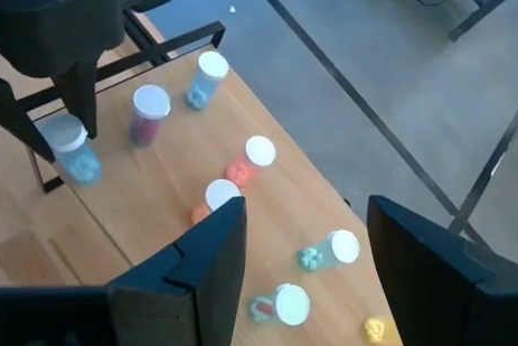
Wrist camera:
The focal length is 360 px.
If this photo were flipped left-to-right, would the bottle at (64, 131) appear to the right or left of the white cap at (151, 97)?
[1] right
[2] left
[1]
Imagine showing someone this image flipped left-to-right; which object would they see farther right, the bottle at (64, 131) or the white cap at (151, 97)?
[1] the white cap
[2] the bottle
[2]
